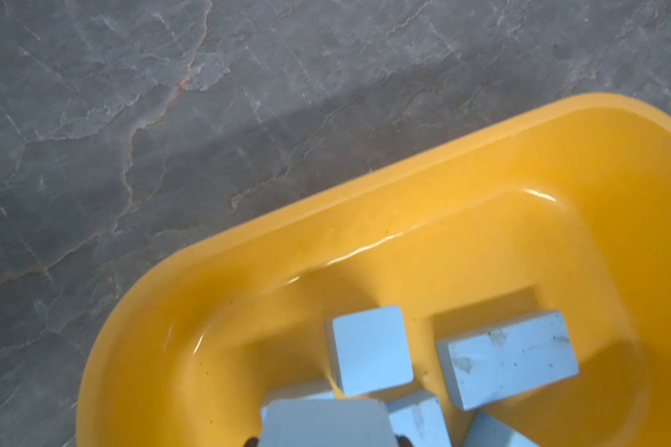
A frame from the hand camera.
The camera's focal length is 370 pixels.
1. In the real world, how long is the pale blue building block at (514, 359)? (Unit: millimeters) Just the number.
62
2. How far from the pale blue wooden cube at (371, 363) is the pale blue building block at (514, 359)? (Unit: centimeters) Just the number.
7.2
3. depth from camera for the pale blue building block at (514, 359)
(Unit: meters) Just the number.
0.171
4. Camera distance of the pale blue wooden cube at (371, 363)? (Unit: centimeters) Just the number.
14.9
